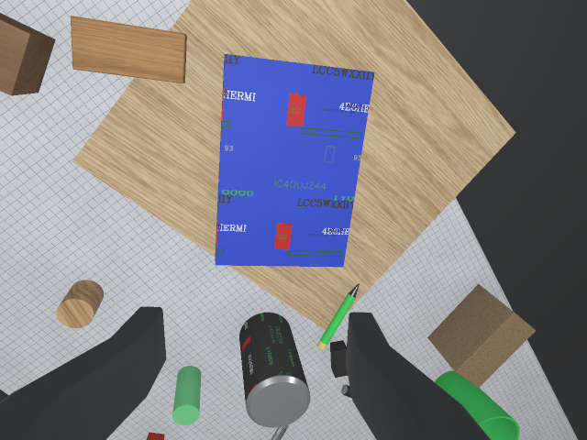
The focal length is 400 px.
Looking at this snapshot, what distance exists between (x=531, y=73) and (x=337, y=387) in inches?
55.39

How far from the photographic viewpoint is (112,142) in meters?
0.402

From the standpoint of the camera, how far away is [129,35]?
0.350 metres

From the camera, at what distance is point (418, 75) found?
1.430ft

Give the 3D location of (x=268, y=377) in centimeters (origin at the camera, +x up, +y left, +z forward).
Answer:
(-15.5, 2.5, 39.4)

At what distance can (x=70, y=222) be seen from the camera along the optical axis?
0.421m

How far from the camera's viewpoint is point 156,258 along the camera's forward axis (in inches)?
17.81

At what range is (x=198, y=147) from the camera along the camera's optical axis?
1.374ft

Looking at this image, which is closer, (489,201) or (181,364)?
(181,364)

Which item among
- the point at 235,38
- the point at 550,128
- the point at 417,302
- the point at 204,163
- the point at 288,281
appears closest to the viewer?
the point at 235,38

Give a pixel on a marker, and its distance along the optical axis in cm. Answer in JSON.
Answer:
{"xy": [337, 318], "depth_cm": 51.3}

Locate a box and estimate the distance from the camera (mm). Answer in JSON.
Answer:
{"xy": [480, 335], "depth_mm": 501}

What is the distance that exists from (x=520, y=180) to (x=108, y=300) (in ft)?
5.251

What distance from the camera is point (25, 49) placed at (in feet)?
1.038

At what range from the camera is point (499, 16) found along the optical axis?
53.05 inches

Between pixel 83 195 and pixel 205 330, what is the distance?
0.212m

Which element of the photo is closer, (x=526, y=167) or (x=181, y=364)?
(x=181, y=364)

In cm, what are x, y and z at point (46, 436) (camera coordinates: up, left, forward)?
(-5.0, 5.6, 9.1)

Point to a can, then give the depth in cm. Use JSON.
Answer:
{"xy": [271, 371], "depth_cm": 39.9}

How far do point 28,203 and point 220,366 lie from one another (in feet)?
0.959

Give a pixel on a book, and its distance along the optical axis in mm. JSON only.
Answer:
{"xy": [288, 161], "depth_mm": 422}

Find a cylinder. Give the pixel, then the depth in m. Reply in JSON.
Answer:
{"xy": [80, 304], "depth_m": 0.411}

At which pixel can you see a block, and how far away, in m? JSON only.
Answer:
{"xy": [127, 49], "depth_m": 0.354}
